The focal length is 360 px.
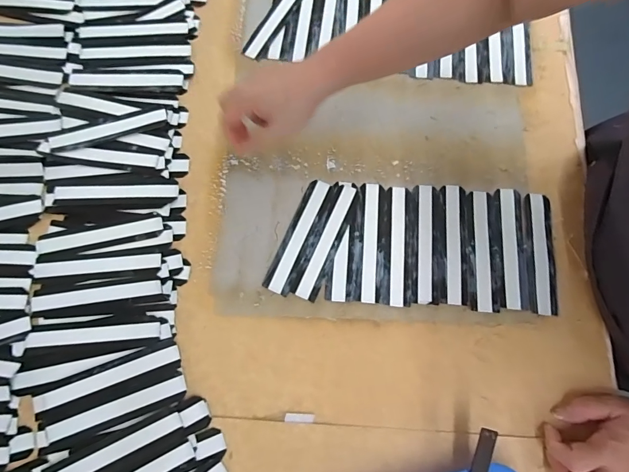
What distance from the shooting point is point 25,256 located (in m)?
0.406

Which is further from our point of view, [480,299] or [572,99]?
[572,99]

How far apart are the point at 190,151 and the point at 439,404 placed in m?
0.404

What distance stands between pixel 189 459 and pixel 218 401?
0.059m

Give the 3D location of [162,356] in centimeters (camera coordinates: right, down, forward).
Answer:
(-15.9, 12.6, 38.2)

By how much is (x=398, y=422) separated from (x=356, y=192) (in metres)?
0.254

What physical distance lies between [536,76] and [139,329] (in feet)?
1.874

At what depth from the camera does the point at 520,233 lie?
423mm

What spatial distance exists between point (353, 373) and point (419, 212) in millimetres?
198

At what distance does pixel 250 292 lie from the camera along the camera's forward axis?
1.333 ft

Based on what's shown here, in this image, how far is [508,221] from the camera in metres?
0.428

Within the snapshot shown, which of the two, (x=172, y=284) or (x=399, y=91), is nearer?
(x=172, y=284)

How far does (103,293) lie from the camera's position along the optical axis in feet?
1.303

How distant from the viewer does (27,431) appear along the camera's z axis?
36.3cm

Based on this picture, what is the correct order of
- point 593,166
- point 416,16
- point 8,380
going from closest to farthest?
point 416,16
point 8,380
point 593,166

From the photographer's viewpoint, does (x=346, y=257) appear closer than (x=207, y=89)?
Yes

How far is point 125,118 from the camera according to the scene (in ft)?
1.468

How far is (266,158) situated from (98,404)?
1.040 ft

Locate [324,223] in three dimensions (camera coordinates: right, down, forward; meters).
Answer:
(0.012, -0.015, 0.424)

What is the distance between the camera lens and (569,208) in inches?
16.95

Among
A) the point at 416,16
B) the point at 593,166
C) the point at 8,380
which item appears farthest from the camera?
the point at 593,166

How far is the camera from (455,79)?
1.549 feet

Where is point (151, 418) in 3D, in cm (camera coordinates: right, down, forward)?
(-16.4, 18.3, 36.5)
